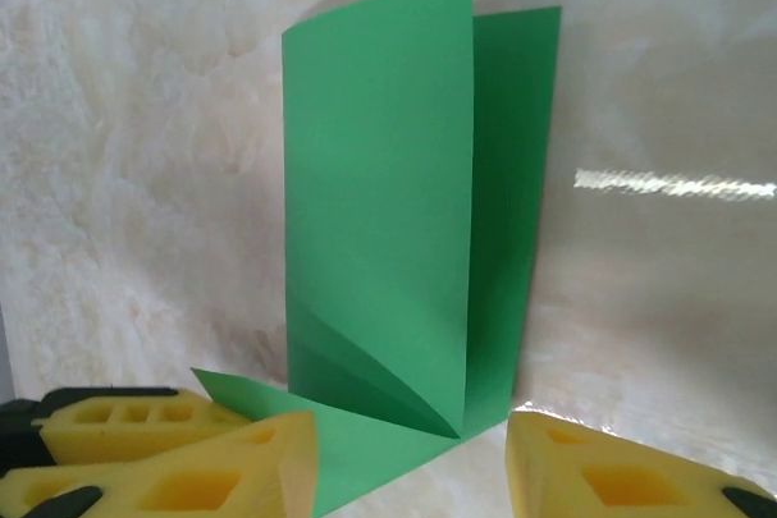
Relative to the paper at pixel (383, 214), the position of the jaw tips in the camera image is lower.
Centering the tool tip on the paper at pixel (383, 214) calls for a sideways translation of 8 mm left.
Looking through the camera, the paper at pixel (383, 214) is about 143 mm away.
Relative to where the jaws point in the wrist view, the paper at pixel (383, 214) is 18 mm up.
